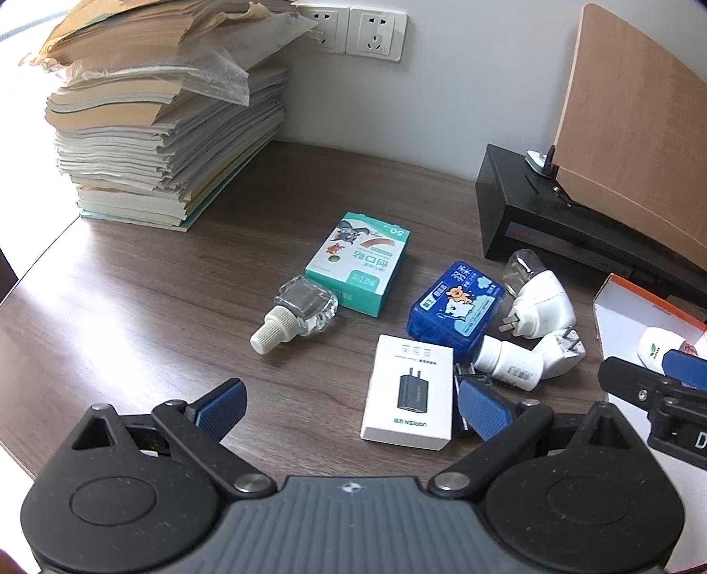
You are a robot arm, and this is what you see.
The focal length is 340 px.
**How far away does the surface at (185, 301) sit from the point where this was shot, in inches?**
11.3 in

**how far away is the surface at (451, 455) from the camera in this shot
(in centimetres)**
21.4 cm

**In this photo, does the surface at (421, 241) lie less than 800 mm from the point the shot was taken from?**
yes

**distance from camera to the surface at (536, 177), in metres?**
0.391 m

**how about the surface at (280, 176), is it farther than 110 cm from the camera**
no

